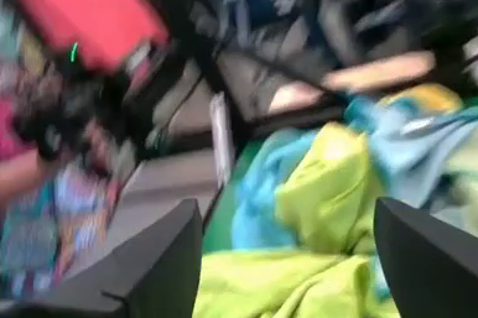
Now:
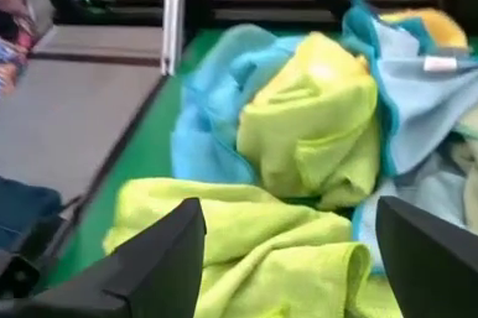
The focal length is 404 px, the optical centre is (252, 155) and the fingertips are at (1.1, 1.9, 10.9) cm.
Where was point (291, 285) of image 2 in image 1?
[326, 309]
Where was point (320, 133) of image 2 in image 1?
[332, 194]
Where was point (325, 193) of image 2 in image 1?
[354, 246]
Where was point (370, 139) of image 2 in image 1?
[376, 193]
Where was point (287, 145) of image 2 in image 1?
[312, 209]
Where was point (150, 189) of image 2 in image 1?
[217, 261]
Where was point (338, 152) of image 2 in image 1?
[352, 207]
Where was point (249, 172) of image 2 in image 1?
[292, 240]
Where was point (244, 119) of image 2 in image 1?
[277, 196]
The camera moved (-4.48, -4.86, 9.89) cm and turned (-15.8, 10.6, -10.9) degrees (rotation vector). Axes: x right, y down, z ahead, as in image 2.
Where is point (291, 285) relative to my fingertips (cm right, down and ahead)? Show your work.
Same point in image 1: (326, 309)
Lens distortion: small
Corrected for the turn = (326, 309) rotated by (15.8, -10.6, 10.9) degrees = (230, 194)
Shift in y = 194 - 285 = -91 px
Pixels from centre = 194 - 155 = 39 px
Depth = (focal length · move down - pixels from centre · move ahead) / shift = (404 · (-4.86) - 39 · 9.89) / (-91) = (-1963.44 - 385.71) / (-91) = -2349.15 / (-91) = 25.8 cm
Right of the camera = (x - centre x) · depth / focal length = (291 - 252) · 25.8 / 404 = 2.5 cm
Down from the camera = (y - centre y) · depth / focal length = (285 - 155) · 25.8 / 404 = 8.3 cm
From the fingertips = (right, down, depth) - fingertips = (2.5, 8.3, 25.8) - (1.1, 1.9, 10.9) = (1.4, 6.4, 14.9) cm
Between the fingers? no
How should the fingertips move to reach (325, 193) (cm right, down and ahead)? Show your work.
Same point in image 1: (354, 246)
Lens distortion: small
Corrected for the turn = (354, 246) rotated by (15.8, -10.6, 10.9) degrees = (268, 142)
Shift in x = 268 - 325 = -57 px
Pixels from centre = 268 - 252 = 16 px
Depth = (focal length · move right - pixels from centre · move ahead) / shift = (404 · (-4.48) - 16 · 9.89) / (-57) = (-1809.92 - 158.24) / (-57) = -1968.16 / (-57) = 34.5 cm
Right of the camera = (x - centre x) · depth / focal length = (325 - 252) · 34.5 / 404 = 6.2 cm
Down from the camera = (y - centre y) · depth / focal length = (193 - 155) · 34.5 / 404 = 3.2 cm
From the fingertips = (right, down, depth) - fingertips = (6.2, 3.2, 34.5) - (1.1, 1.9, 10.9) = (5.1, 1.3, 23.6) cm
Between the fingers? no
